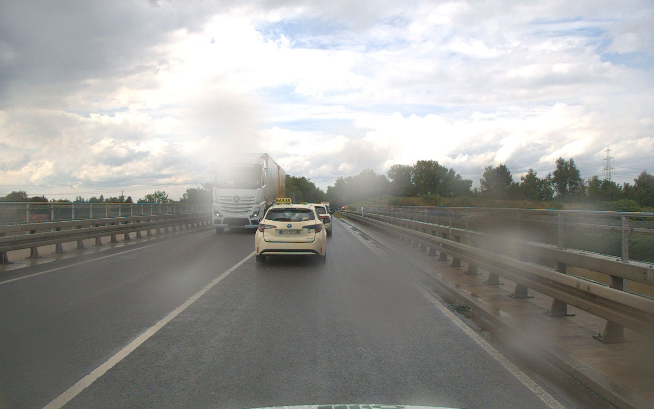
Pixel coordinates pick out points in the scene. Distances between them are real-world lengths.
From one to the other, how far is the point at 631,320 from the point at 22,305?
25.4 feet

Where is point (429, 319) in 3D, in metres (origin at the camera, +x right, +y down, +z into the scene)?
(1.29, 1.49, 7.30)

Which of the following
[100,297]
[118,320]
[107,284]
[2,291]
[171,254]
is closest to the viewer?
[118,320]

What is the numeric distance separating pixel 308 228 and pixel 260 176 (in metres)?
17.1

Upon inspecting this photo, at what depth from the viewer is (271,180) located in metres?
31.3

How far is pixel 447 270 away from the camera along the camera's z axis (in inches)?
451

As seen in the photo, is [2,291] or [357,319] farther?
[2,291]

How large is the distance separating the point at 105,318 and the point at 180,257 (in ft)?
25.9

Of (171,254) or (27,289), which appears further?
(171,254)

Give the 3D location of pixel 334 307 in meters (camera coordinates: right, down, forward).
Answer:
(0.03, 1.46, 7.97)

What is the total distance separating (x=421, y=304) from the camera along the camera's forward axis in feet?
27.1

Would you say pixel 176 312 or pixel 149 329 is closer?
pixel 149 329

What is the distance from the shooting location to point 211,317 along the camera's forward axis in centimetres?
719

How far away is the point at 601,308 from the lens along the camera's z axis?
5.55m

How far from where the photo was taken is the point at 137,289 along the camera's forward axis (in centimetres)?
927

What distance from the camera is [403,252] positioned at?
15937 millimetres

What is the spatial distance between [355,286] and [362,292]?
28.1 inches

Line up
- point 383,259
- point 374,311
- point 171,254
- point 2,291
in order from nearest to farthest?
point 374,311 → point 2,291 → point 383,259 → point 171,254

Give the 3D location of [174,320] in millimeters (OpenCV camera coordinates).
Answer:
(-2031, 1457, 7075)

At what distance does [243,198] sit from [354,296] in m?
19.9

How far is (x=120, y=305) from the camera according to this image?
8.04 meters

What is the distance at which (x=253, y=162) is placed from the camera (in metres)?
28.4

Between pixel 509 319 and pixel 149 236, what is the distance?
18463 mm
